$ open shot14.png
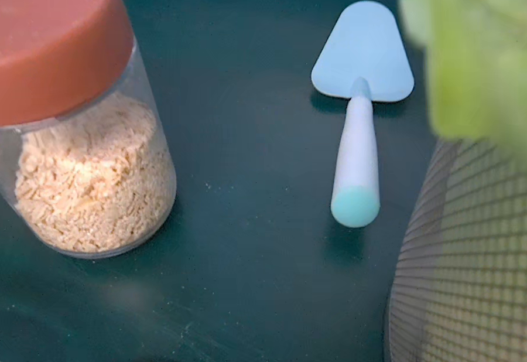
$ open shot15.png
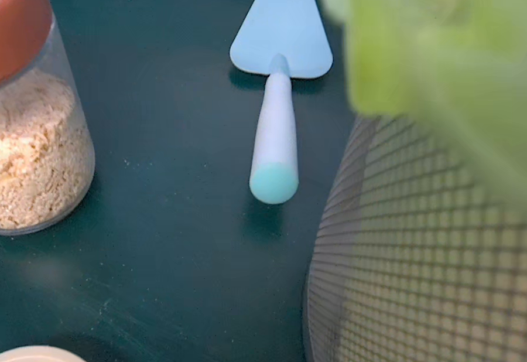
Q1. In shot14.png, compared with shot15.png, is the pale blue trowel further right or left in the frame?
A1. Right.

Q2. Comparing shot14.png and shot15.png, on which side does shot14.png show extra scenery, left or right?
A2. Left.

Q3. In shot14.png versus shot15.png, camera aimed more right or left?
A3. Left.

